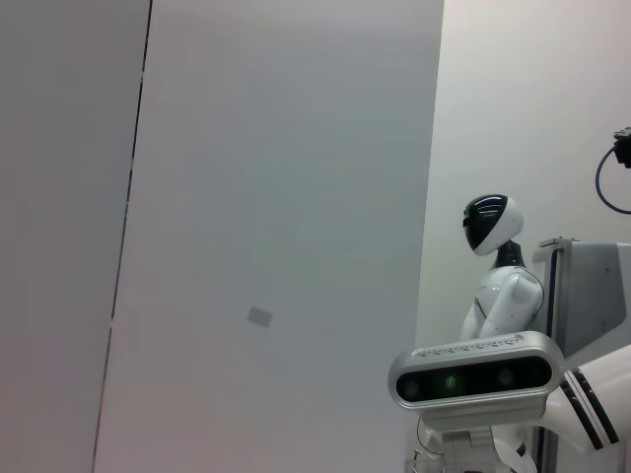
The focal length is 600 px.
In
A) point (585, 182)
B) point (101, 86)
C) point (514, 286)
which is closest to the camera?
point (101, 86)

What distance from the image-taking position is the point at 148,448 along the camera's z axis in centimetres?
79.1

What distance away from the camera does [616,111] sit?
252.8 cm

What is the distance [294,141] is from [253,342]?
0.271 meters

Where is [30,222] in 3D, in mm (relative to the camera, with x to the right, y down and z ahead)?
(-281, -17, 611)

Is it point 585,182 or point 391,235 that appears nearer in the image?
point 391,235

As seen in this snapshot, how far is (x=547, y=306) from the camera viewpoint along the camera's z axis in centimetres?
194.6

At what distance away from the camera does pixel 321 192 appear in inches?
31.08

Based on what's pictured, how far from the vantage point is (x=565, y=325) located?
74.25 inches

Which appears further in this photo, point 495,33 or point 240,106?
point 495,33

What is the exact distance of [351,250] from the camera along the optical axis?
781mm

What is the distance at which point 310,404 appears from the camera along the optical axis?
0.773 metres

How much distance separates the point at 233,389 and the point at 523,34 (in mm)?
2326

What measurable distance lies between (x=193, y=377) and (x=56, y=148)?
336mm

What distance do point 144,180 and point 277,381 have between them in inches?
12.72

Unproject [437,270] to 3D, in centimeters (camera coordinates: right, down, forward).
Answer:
(54.0, 13.3, 253.4)

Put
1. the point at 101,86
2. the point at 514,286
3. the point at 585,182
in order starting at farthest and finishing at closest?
1. the point at 585,182
2. the point at 514,286
3. the point at 101,86

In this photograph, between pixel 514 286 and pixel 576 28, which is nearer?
pixel 514 286

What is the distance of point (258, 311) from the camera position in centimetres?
78.8

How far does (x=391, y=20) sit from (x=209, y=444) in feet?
1.984

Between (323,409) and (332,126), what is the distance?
0.368 m

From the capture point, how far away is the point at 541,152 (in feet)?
8.328

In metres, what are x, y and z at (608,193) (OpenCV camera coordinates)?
(1.215, -0.185, 2.460)
